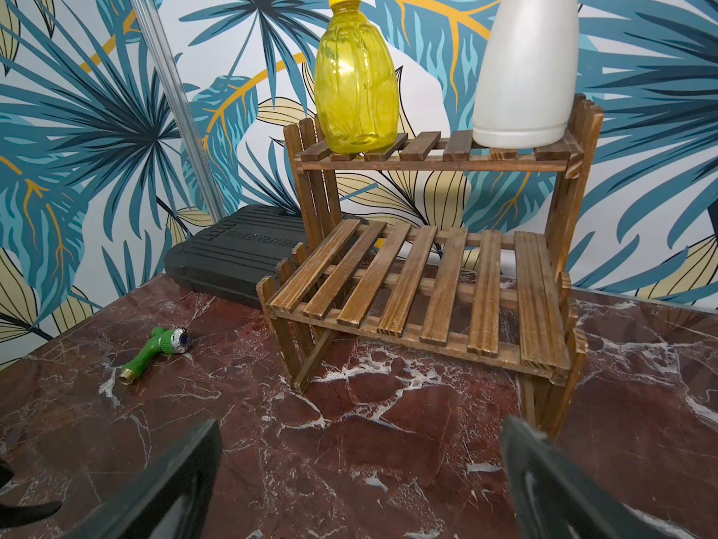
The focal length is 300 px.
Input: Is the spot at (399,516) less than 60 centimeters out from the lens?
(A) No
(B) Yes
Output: B
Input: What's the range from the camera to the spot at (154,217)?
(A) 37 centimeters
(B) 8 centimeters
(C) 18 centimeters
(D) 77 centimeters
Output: D
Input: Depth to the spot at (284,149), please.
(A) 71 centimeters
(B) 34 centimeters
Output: A
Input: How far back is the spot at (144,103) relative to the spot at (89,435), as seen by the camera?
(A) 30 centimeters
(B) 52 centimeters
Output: A
